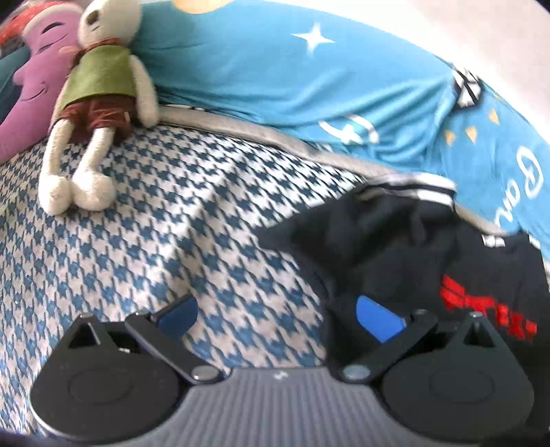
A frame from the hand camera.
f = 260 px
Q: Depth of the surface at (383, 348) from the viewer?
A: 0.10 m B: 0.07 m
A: B: 0.07 m
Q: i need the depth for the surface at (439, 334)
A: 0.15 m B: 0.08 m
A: B: 0.08 m
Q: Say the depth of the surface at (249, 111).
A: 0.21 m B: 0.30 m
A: B: 0.30 m
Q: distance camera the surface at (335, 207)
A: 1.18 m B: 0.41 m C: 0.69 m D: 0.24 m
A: D: 0.24 m
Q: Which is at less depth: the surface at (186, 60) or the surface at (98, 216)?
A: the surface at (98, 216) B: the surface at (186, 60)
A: A: the surface at (98, 216)
